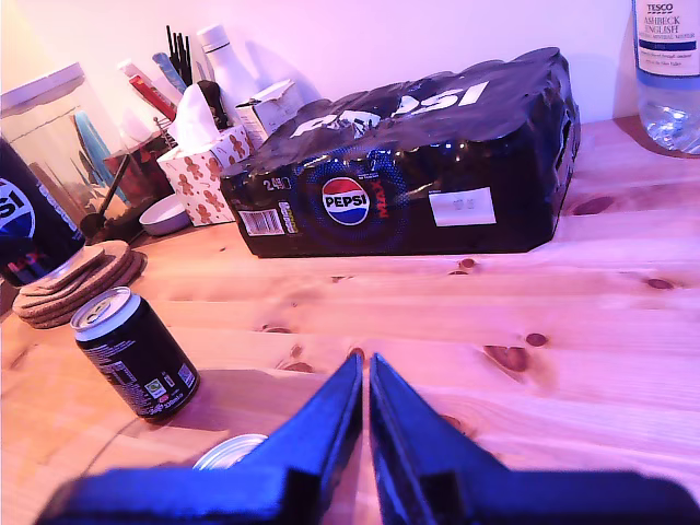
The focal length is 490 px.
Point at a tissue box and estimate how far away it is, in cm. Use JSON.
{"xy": [193, 170], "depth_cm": 76.6}
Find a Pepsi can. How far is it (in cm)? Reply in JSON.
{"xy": [39, 237], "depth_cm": 36.6}
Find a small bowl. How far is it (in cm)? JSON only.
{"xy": [166, 218], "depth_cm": 87.3}
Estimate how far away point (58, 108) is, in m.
0.893
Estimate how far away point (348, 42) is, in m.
0.730
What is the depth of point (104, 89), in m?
0.997
